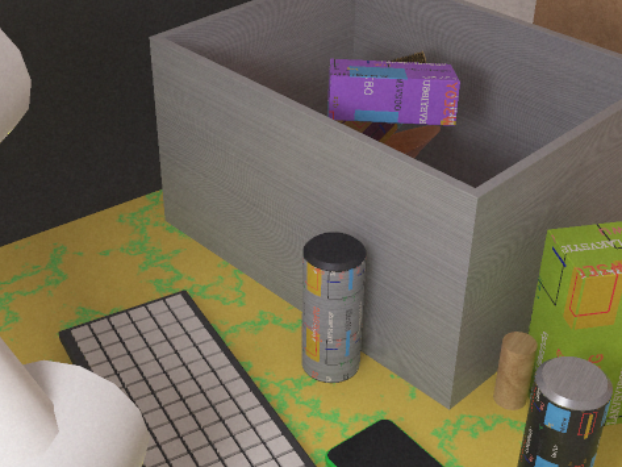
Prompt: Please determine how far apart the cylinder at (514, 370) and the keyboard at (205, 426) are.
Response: 26.3 cm

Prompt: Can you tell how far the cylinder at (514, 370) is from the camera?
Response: 81.8 cm

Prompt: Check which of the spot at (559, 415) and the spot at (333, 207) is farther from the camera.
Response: the spot at (333, 207)

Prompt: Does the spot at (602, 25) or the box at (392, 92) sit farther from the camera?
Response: the spot at (602, 25)

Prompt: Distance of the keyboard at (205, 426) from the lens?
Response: 80.2 cm

